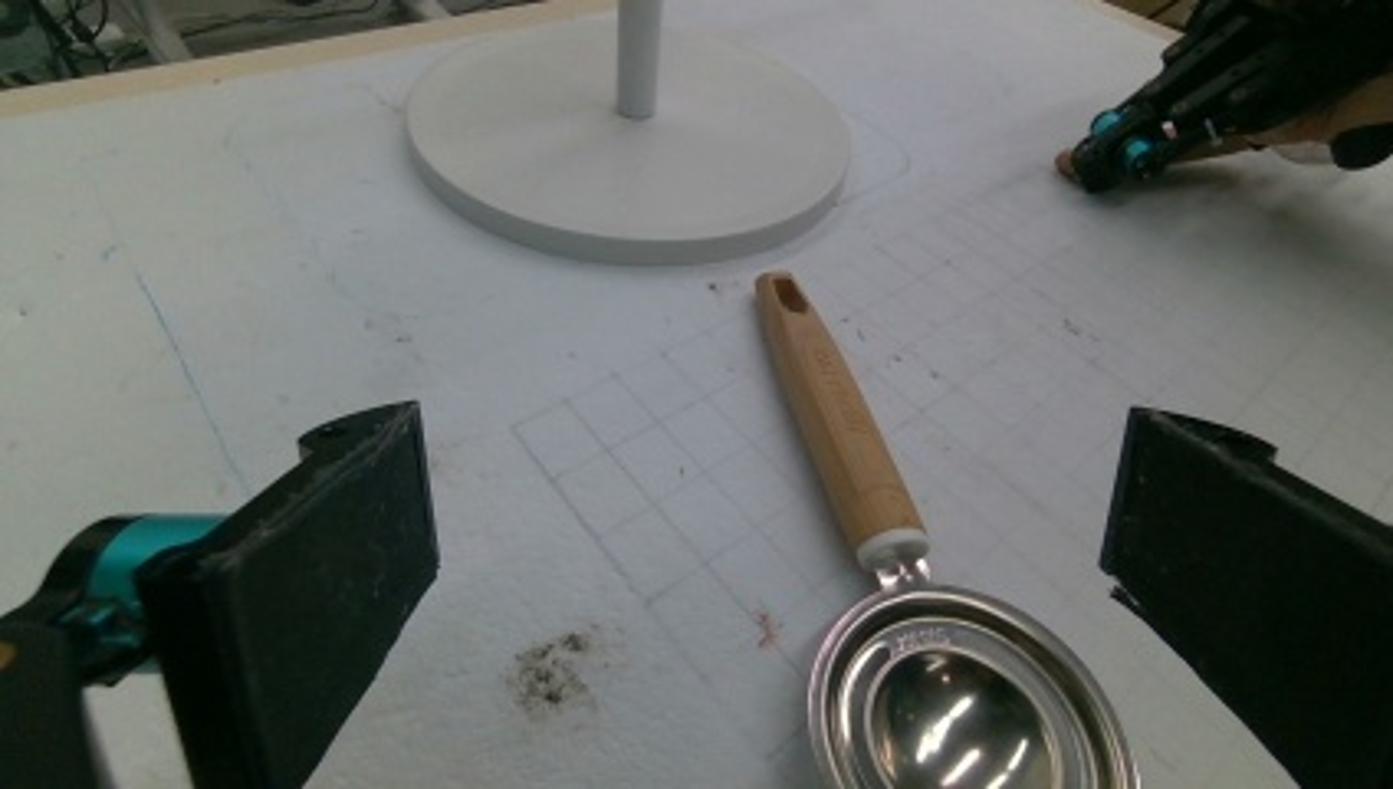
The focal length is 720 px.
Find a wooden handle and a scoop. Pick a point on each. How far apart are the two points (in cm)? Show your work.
Wooden handle: at (872, 504), depth ~ 19.5 cm
Scoop: at (954, 698), depth ~ 17.1 cm
Gap across the image ~ 4.5 cm
Depth gap = 19.5 - 17.1 = 2.4 cm
Straight-line distance = sqrt(gap across the image**2 + depth gap**2) = sqrt(4.5**2 + 2.4**2) = 5.1 cm
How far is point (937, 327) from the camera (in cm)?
27.9
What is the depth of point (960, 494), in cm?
22.5
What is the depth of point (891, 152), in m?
0.366
